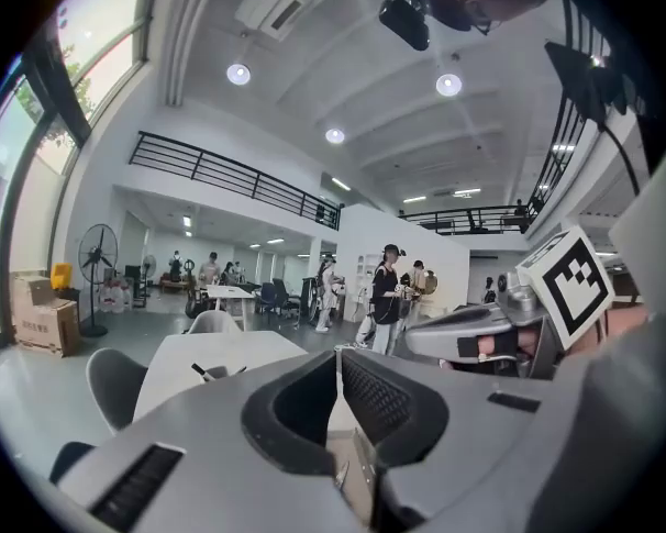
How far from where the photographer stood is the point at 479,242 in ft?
11.594

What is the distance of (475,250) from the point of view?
3.626 m

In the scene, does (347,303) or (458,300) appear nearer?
(458,300)

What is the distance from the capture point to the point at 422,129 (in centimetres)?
378.5

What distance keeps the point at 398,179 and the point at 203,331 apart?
7654 millimetres

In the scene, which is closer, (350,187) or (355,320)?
(355,320)

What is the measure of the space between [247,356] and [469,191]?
27.808 feet

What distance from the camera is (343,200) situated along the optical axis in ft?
23.614

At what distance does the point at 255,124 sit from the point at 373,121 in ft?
11.147

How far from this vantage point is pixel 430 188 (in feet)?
20.321

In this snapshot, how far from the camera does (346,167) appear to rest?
5.630m

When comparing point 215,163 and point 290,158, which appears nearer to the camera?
point 215,163

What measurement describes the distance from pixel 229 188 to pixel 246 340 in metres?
3.912

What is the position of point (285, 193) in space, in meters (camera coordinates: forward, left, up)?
(4.338, 1.350, 2.052)

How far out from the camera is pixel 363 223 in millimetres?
4760

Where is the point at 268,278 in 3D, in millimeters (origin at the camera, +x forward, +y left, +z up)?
(7035, 2851, -541)

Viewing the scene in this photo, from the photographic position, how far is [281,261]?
7370 mm

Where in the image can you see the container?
[215,372]
